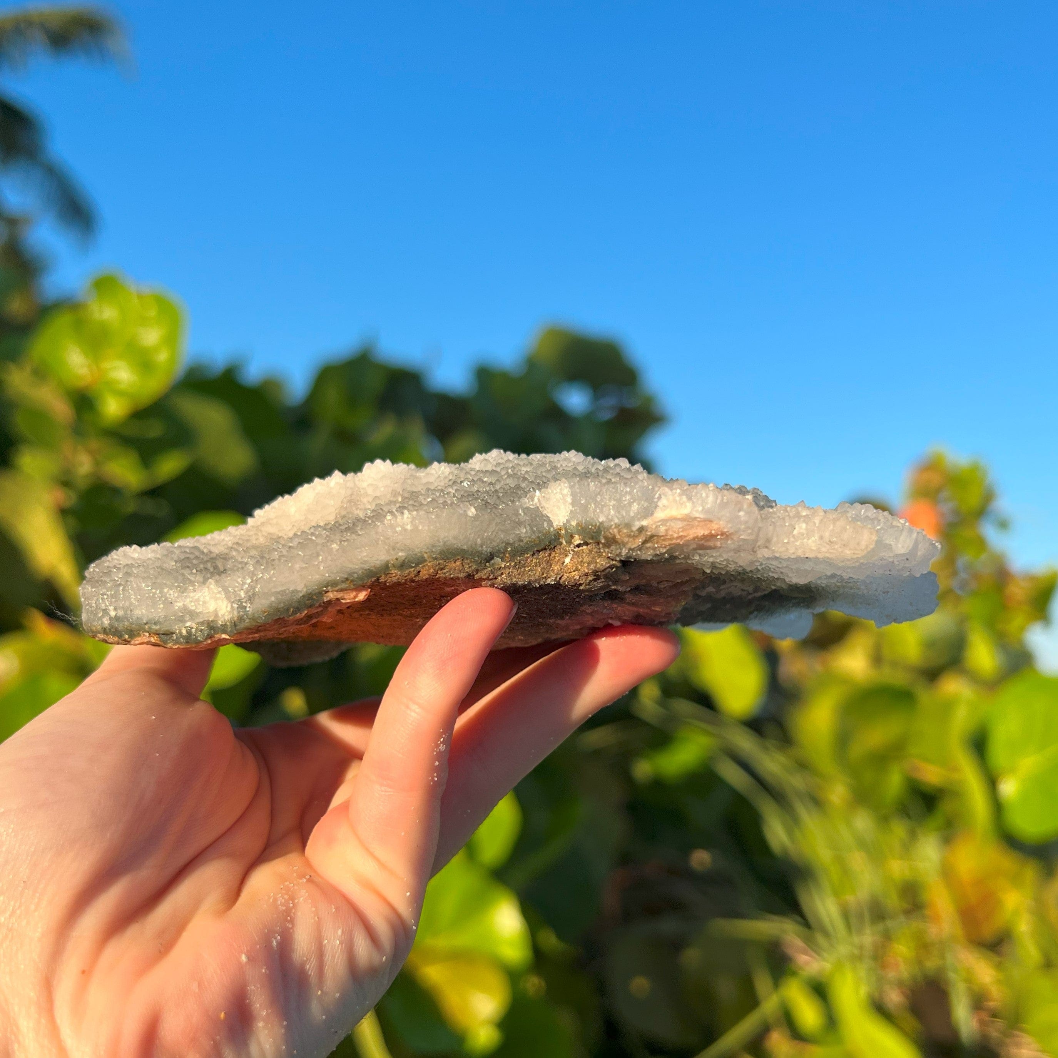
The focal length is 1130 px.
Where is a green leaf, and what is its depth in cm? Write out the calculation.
Location: (112, 347)
Opposite edges: (30, 349), (180, 345)
Apparent size = √((180 - 30)² + (349 - 345)²) = 150 px
Real size ≈ 13.0 cm
Depth = focal length × real size / apparent size = 1130 × 13.0 / 150 = 97.9 cm
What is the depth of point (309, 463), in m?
1.119
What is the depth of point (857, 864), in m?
1.245
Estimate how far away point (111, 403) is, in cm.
97.6
